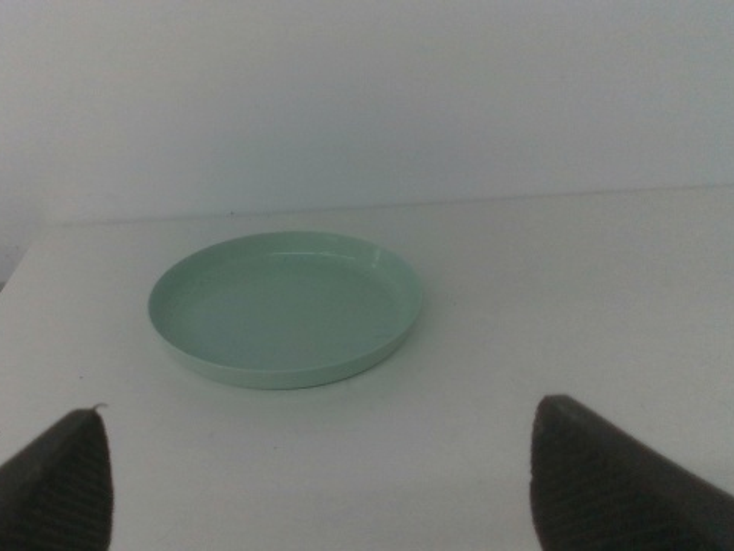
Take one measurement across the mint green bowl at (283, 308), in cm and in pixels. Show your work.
Physical size: about 17.9 cm
Opposite edges: (149, 309), (418, 309)
Apparent size = 418 - 149 = 269 px
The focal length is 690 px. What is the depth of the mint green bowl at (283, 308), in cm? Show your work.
Depth = focal length * physical size / apparent size = 690 * 17.9 / 269 = 45.9 cm
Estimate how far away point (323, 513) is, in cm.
32.4
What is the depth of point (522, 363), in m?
0.418
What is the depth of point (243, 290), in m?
0.506
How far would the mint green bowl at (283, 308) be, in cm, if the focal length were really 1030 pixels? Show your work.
Depth = focal length * physical size / apparent size = 1030 * 17.9 / 269 = 68.5 cm
